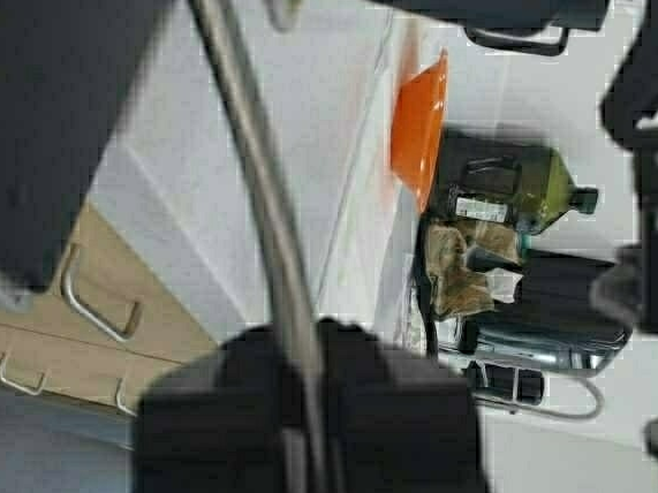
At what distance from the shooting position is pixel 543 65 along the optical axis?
3.652ft

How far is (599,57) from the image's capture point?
42.18 inches

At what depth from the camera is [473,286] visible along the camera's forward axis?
4.668ft

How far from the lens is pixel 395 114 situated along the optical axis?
2.597ft

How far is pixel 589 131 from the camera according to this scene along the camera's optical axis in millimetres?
1209

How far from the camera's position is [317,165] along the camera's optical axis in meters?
0.525

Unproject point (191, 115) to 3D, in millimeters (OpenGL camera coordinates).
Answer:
(-55, 52, -308)

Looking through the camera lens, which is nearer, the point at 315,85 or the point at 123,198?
the point at 123,198

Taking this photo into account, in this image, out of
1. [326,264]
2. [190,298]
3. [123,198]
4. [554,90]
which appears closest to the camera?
[123,198]

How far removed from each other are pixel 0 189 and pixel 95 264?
298mm

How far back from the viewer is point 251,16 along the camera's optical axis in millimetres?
355

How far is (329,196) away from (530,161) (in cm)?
73.4

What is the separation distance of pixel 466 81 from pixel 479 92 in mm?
32

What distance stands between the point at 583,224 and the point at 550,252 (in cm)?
14.8

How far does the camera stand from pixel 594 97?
114.4cm

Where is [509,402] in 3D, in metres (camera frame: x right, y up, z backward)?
(0.469, -0.406, -1.964)

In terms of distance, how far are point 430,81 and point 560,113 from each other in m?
0.467

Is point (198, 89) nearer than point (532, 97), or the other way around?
point (198, 89)

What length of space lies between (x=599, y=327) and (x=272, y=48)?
1.332 m

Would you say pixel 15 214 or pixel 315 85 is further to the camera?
pixel 315 85

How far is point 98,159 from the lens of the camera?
24.1 cm

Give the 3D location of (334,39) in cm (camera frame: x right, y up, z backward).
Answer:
(0.4, 13.8, -51.2)

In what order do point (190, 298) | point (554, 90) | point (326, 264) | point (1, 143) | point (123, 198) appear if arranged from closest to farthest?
1. point (1, 143)
2. point (123, 198)
3. point (190, 298)
4. point (326, 264)
5. point (554, 90)
